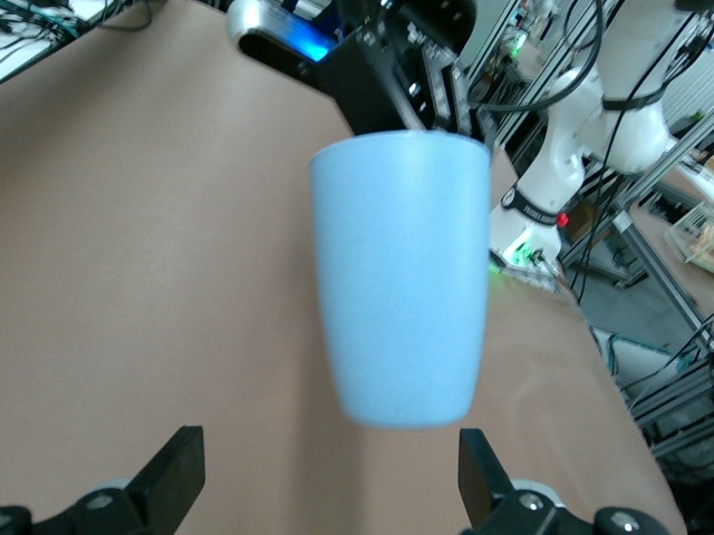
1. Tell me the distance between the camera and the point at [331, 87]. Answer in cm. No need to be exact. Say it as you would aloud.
twenty centimetres
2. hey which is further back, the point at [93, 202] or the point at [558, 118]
the point at [558, 118]
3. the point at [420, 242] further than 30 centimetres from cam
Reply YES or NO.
NO
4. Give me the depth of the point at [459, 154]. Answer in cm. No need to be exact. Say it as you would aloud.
eighteen centimetres
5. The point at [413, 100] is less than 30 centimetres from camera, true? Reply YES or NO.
YES
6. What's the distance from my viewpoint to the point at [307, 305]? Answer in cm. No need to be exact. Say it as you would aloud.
sixty-six centimetres
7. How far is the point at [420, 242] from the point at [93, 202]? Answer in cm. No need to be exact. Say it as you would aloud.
sixty-two centimetres
